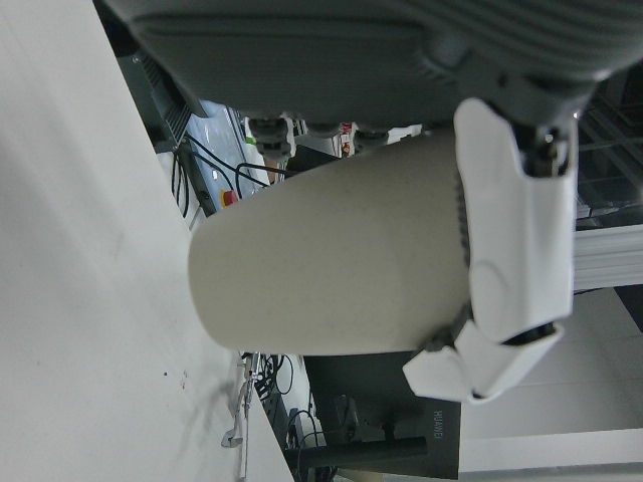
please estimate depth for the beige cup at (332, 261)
About 0.121 meters.
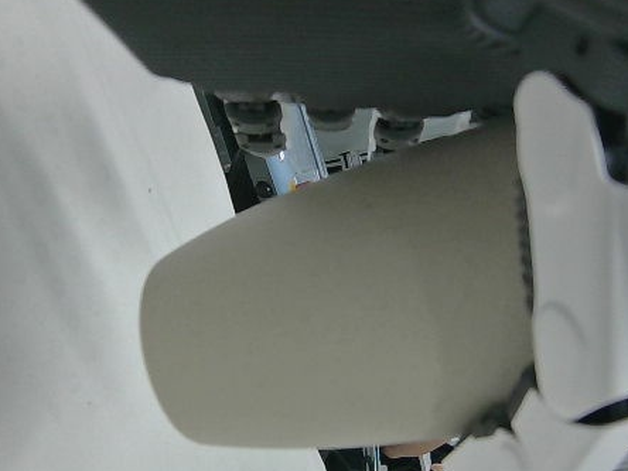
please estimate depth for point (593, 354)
About 0.081 meters.
